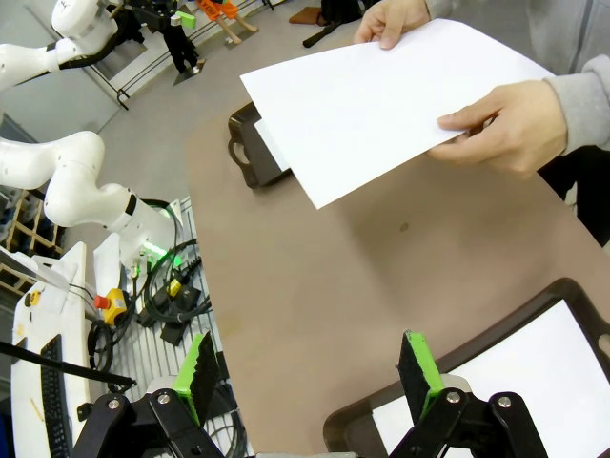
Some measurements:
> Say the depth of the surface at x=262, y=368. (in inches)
Looks like 19.9 in.
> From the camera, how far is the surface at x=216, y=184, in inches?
The surface at x=216, y=184 sits about 29.5 in away.
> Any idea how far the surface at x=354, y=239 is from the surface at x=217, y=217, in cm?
~30.5 cm
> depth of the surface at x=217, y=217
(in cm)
The surface at x=217, y=217 sits about 69.8 cm away.
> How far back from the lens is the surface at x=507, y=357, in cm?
36.9 cm, roughly.
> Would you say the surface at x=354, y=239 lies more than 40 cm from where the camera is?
yes
